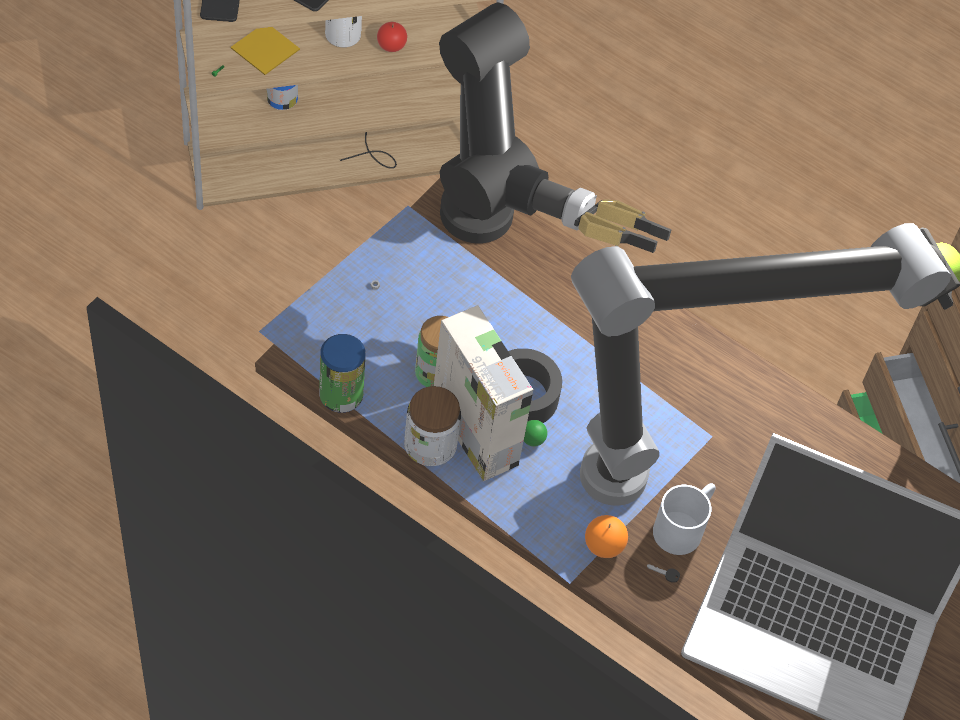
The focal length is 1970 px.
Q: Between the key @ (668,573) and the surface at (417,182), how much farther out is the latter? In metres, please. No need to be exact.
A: 1.5
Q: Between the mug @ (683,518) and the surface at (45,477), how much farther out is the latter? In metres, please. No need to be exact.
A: 1.0
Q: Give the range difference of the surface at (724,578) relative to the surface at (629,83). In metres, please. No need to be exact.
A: -1.7
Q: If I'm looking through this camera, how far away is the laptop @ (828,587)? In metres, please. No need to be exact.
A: 2.8
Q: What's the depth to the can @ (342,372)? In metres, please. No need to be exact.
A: 2.9
